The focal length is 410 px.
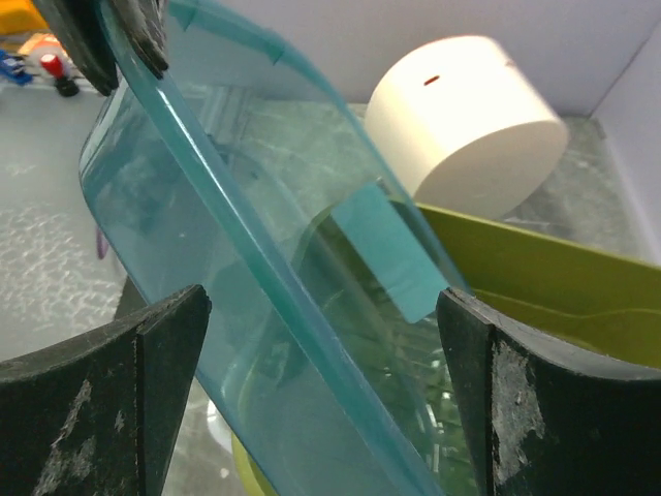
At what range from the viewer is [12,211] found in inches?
26.21

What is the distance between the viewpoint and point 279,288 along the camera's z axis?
0.403 ft

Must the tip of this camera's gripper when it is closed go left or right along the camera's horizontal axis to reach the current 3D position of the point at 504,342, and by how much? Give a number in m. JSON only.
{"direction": "right", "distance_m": 0.042}

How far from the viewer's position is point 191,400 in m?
0.524

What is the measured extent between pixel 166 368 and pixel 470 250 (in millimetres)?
322

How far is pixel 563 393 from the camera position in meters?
0.071

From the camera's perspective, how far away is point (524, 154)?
1.695ft

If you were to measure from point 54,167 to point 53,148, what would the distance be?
53 millimetres

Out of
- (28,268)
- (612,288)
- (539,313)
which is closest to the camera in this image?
(612,288)

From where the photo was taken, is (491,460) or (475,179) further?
(475,179)

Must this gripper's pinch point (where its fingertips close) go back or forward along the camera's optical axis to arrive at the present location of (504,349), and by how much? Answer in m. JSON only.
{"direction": "back", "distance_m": 0.054}

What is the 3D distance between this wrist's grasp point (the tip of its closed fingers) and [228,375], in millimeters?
54

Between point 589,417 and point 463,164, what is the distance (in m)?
0.458

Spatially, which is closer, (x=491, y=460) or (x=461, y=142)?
(x=491, y=460)

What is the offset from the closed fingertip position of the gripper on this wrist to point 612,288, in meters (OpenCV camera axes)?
(0.256, 0.023, 0.221)

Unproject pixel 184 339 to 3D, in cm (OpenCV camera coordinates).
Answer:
(-4.7, 2.8, 12.2)

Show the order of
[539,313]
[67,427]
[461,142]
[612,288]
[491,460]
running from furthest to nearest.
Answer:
[461,142]
[539,313]
[612,288]
[491,460]
[67,427]

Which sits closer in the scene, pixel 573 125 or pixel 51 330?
pixel 51 330

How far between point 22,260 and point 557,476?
75.7cm

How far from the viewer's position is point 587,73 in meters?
0.786

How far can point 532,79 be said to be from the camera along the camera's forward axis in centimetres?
80.0

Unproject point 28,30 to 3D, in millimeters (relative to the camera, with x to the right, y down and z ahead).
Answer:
(-640, -443, 831)

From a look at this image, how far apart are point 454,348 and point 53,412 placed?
4.26 inches

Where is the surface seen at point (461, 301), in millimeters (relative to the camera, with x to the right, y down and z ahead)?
(39, 18, 129)

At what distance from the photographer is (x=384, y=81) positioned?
0.545 metres

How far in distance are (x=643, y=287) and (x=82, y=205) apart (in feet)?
2.562

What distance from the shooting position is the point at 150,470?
0.100m
